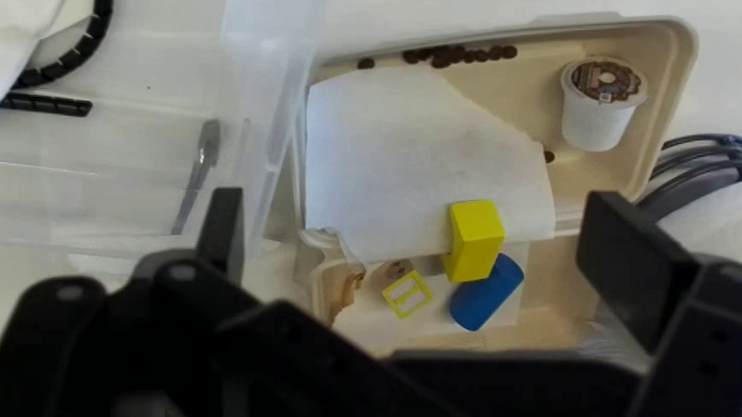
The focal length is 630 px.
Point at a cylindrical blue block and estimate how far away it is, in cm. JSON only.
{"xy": [485, 298], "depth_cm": 47.6}
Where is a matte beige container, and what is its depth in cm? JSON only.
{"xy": [532, 93], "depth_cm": 41.9}
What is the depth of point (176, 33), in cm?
37.2
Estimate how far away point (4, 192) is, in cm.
42.0
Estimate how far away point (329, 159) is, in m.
0.398
